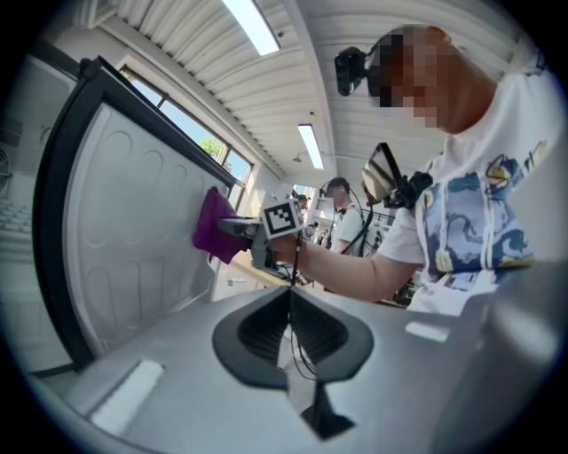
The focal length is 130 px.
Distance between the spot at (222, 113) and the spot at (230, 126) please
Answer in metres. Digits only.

0.29

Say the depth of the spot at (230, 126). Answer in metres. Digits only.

2.02

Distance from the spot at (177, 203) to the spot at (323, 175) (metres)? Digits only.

3.72

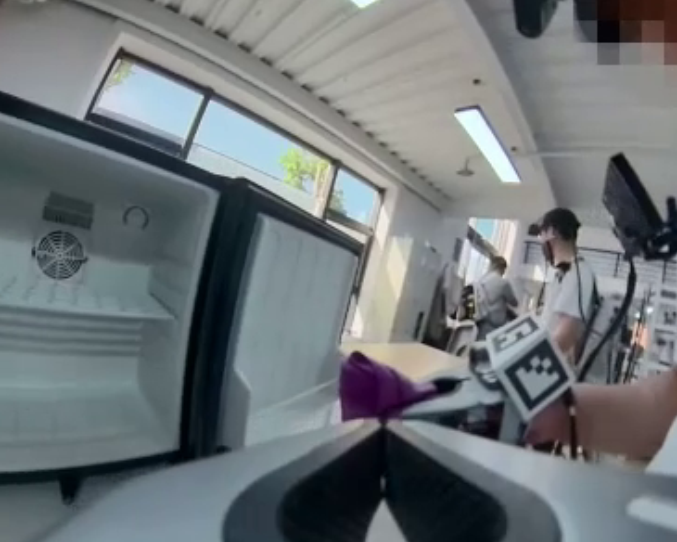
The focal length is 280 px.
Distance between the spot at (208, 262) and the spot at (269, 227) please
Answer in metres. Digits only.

0.12

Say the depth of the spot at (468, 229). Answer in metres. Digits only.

3.95

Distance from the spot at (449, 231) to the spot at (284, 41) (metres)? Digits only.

3.42

